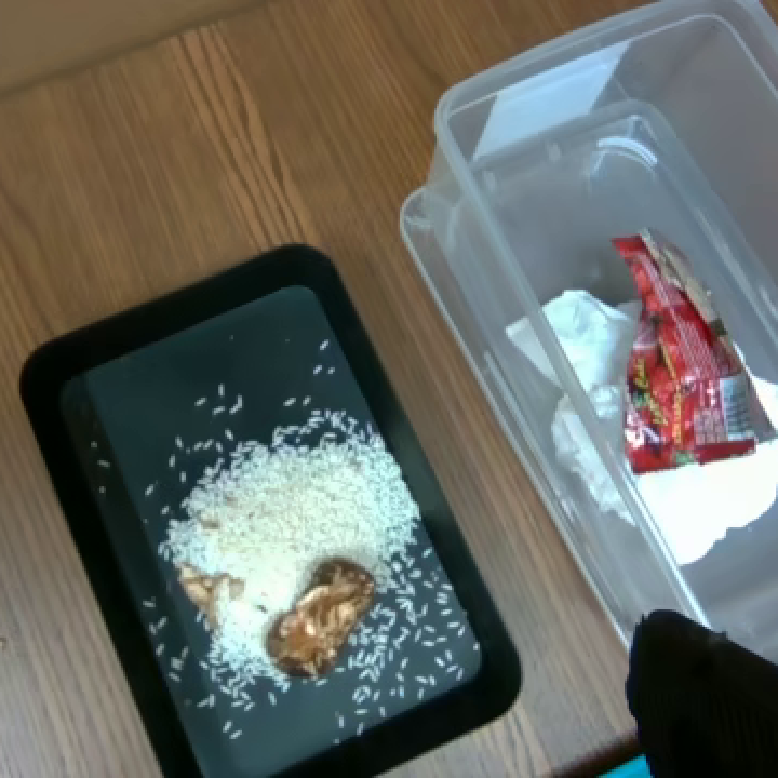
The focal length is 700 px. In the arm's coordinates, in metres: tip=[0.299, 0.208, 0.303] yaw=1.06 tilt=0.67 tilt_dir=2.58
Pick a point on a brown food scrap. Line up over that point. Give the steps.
Brown food scrap: pixel (307, 636)
Where the gripper would land: (271, 568)
Error right in the image ≈ 0.021 m
Error up in the image ≈ -0.035 m
Image right, in the arm's axes = (cos(yaw), sin(yaw)) = (cos(1.06), sin(1.06)) = (0.489, 0.872)
Image up, in the arm's axes = (-sin(yaw), cos(yaw)) = (-0.872, 0.489)
Move = error right × image right + error up × image up = 0.021 × (0.489, 0.872) + (-0.035) × (-0.872, 0.489) = (0.041, 0.001) m
New position = tip + move = (0.299, 0.208) + (0.041, 0.001) = (0.340, 0.209) m
Distance to move = √(0.041² + 0.001²) = 0.041 m
Lined up to begin with (within 0.02 m)? 0.041 ≥ 0.02, so no
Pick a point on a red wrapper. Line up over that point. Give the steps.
Red wrapper: pixel (696, 418)
Where the gripper would land: (271, 568)
Error right in the image ≈ 0.216 m
Error up in the image ≈ 0.079 m
Image right, in the arm's axes = (cos(yaw), sin(yaw)) = (cos(1.06), sin(1.06)) = (0.489, 0.872)
Image up, in the arm's axes = (-sin(yaw), cos(yaw)) = (-0.872, 0.489)
Move = error right × image right + error up × image up = 0.216 × (0.489, 0.872) + 0.079 × (-0.872, 0.489) = (0.037, 0.227) m
New position = tip + move = (0.299, 0.208) + (0.037, 0.227) = (0.336, 0.435) m
Distance to move = √(0.037² + 0.227²) = 0.230 m
Lined up to begin with (within 0.02 m)? 0.230 ≥ 0.02, so no
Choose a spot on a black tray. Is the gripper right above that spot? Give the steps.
Black tray: pixel (240, 333)
Where the gripper would land: (271, 568)
Error right in the image ≈ -0.020 m
Error up in the image ≈ 0.136 m
Image right, in the arm's axes = (cos(yaw), sin(yaw)) = (cos(1.06), sin(1.06)) = (0.489, 0.872)
Image up, in the arm's axes = (-sin(yaw), cos(yaw)) = (-0.872, 0.489)
Move = error right × image right + error up × image up = -0.020 × (0.489, 0.872) + 0.136 × (-0.872, 0.489) = (-0.128, 0.049) m
New position = tip + move = (0.299, 0.208) + (-0.128, 0.049) = (0.171, 0.257) m
Distance to move = √((-0.128)² + 0.049²) = 0.137 m
Lined up (within 0.02 m)? 0.137 ≥ 0.02, so no
